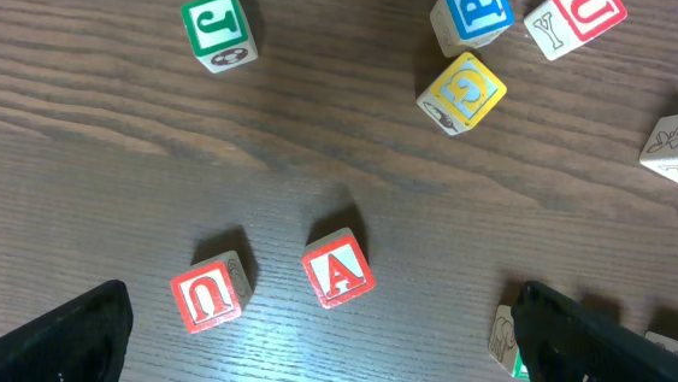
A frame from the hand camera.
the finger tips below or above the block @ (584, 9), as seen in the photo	below
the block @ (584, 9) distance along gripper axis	15 centimeters
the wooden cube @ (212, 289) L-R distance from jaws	5 centimeters left
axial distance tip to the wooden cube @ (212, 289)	8 centimeters
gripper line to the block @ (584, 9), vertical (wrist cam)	6 centimeters up
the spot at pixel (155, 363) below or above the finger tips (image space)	below
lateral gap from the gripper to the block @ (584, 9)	14 centimeters right
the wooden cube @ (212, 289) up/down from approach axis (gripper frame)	7 centimeters down
